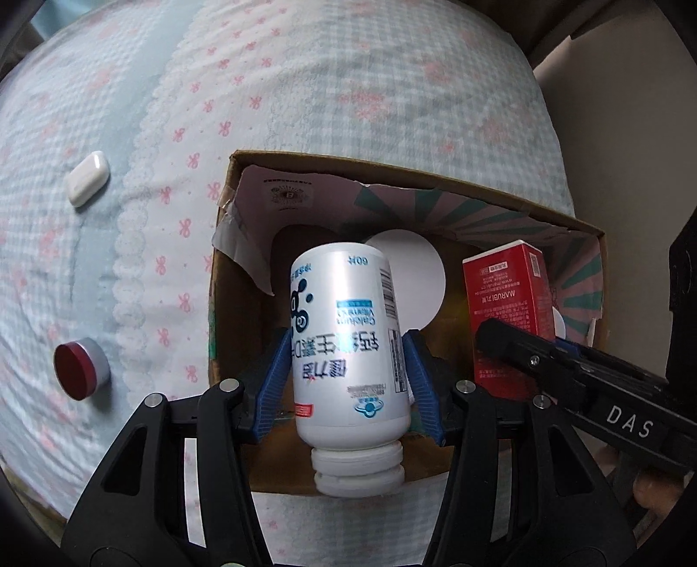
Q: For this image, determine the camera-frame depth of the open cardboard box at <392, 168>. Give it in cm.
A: 12.4 centimetres
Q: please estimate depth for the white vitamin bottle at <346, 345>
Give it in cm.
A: 8.9 centimetres
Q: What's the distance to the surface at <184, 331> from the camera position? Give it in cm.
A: 18.8 centimetres
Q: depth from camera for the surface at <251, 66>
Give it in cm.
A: 21.1 centimetres
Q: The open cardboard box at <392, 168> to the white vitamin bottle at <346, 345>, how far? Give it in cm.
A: 8.5 centimetres
